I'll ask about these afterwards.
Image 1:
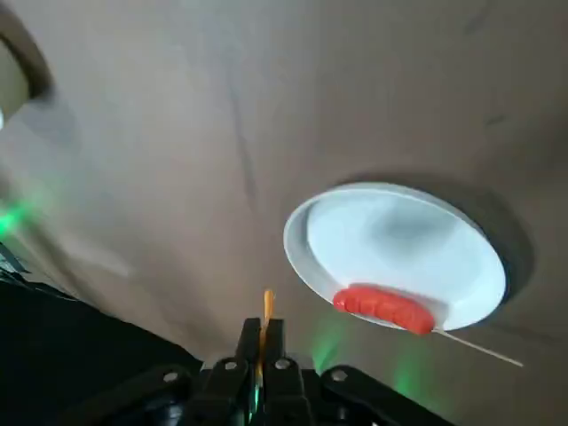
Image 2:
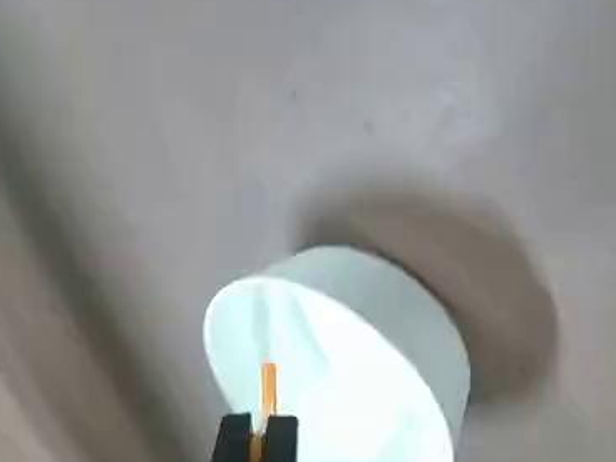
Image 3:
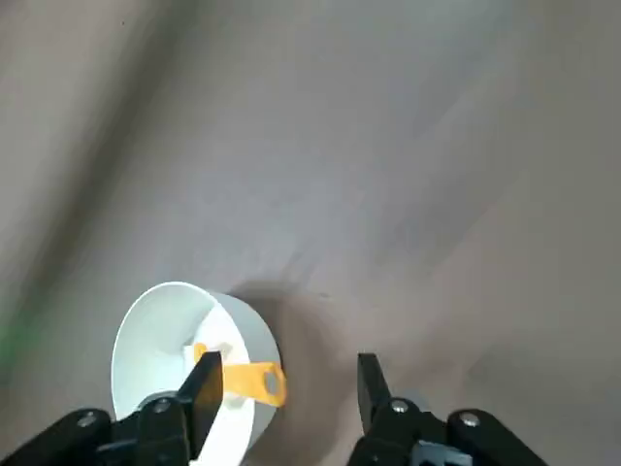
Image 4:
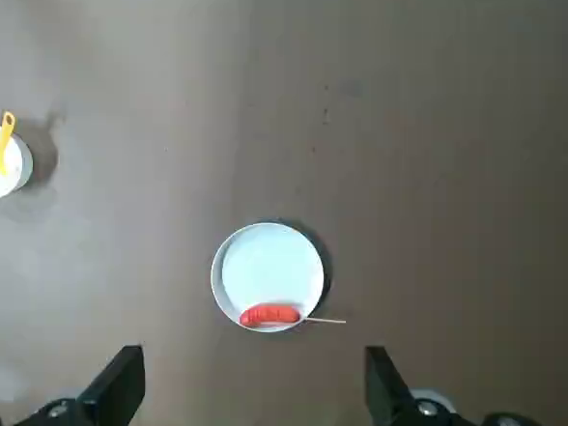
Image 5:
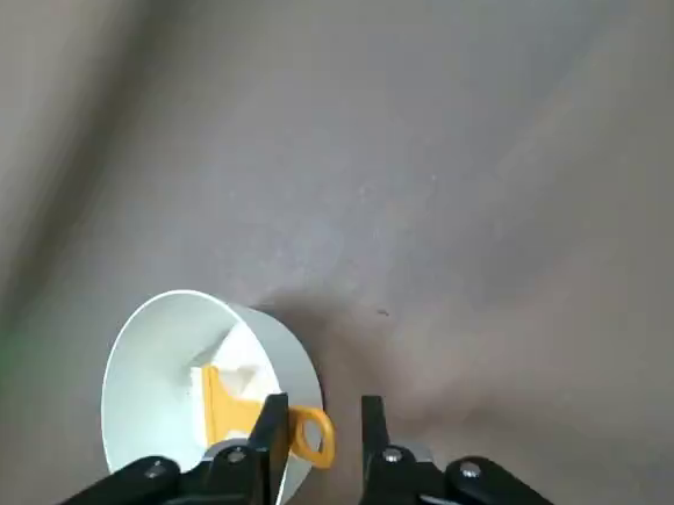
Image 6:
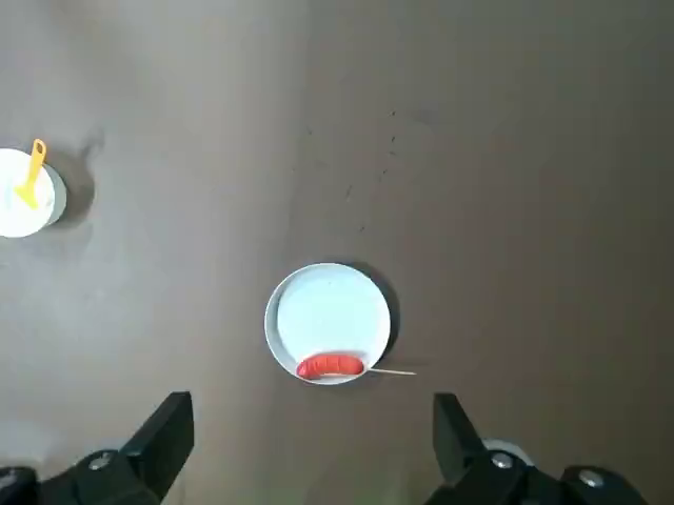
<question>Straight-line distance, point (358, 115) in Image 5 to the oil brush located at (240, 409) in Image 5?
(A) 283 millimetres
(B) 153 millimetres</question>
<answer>B</answer>
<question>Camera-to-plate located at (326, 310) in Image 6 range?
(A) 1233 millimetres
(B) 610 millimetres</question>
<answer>B</answer>
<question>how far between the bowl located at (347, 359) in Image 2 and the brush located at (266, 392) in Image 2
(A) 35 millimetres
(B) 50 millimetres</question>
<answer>A</answer>
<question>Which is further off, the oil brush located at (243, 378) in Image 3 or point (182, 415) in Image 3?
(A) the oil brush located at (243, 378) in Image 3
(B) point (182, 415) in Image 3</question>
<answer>A</answer>
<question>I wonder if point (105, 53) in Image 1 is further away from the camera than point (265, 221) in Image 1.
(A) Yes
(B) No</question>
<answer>B</answer>
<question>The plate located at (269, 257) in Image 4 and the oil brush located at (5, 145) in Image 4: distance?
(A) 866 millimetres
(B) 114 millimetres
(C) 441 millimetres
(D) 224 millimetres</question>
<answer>C</answer>
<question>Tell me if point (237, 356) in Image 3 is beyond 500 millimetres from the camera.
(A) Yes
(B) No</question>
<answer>B</answer>
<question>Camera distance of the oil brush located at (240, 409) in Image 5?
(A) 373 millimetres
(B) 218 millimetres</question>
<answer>B</answer>
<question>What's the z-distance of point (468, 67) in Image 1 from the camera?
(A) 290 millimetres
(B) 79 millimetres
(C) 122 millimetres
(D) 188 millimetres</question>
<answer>D</answer>
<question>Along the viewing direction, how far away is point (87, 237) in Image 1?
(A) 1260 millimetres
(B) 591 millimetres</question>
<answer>B</answer>
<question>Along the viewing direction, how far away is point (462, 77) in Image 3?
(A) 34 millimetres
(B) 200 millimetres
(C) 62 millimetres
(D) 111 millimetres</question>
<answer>B</answer>
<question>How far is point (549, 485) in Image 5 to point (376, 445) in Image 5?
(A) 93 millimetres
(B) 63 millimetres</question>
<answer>A</answer>
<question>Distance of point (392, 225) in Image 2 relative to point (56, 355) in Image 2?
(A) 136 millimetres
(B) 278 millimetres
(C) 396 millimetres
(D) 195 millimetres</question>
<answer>C</answer>
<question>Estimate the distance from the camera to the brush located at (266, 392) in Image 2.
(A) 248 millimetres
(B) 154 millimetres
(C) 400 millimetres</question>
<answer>A</answer>
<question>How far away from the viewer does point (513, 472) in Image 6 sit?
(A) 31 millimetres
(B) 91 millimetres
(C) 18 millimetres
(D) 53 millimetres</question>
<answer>B</answer>
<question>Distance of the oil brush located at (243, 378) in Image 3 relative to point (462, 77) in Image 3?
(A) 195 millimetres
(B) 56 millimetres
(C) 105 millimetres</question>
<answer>A</answer>
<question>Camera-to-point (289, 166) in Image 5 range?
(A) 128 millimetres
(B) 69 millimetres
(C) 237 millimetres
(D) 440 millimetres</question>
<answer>C</answer>
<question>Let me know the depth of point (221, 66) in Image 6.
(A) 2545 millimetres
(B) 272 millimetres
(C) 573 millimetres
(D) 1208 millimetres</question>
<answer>C</answer>
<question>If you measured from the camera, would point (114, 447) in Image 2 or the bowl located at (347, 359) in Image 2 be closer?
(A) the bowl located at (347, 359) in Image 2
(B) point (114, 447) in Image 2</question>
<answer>A</answer>
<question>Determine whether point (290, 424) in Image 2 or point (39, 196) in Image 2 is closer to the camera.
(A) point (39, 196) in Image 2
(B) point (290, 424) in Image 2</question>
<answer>B</answer>
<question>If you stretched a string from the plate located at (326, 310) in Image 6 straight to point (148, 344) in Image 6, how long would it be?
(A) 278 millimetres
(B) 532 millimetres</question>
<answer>A</answer>
